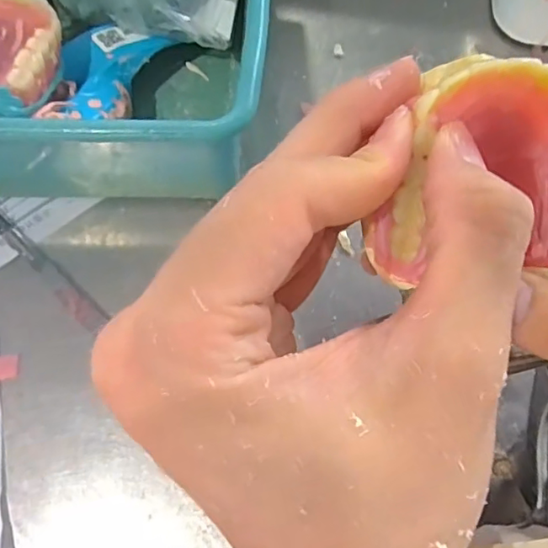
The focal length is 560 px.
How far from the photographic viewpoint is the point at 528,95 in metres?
0.127

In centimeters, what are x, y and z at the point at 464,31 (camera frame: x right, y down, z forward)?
(9.8, -12.5, 28.4)

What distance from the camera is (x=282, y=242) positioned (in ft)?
0.345

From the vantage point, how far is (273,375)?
10.1 cm

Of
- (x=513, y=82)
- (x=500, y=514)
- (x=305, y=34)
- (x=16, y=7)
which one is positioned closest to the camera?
(x=513, y=82)

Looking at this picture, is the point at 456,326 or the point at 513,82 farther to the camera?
the point at 513,82

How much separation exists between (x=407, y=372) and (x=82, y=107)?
18.6 centimetres

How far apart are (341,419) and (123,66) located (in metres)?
0.200

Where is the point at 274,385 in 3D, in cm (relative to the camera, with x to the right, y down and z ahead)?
(0.0, 2.0, 10.0)

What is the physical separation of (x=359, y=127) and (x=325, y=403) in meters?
0.064

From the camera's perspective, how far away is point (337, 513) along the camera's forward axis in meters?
0.102

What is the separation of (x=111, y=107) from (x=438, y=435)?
0.644 feet

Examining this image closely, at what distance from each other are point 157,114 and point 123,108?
0.99 inches

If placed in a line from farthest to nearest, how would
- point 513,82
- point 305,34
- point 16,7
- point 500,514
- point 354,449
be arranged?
point 305,34 → point 16,7 → point 500,514 → point 513,82 → point 354,449

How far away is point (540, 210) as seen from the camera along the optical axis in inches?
5.62

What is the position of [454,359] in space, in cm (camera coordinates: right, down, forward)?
(3.4, 1.6, 10.2)

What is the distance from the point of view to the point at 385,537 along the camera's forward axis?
0.343ft

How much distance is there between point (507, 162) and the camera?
0.139 metres

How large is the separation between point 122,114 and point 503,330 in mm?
191

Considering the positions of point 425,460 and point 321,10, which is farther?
point 321,10

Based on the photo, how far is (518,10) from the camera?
264mm

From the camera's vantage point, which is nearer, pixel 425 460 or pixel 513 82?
pixel 425 460

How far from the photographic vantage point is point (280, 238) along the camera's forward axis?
10.5cm
